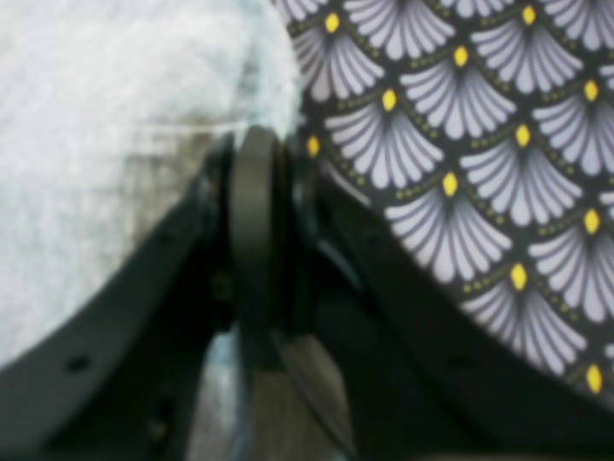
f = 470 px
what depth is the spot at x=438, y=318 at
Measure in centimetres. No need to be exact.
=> Looks like 7 centimetres.
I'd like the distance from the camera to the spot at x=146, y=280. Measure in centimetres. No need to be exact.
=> Roughly 7 centimetres.
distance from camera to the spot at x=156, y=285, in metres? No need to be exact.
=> Close to 0.07 metres.
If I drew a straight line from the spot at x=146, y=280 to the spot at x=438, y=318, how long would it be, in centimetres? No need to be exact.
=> About 4 centimetres, straight-line.
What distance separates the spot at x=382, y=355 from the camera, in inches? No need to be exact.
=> 3 inches from the camera.
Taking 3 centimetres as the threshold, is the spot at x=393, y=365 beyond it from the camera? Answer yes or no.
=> Yes.
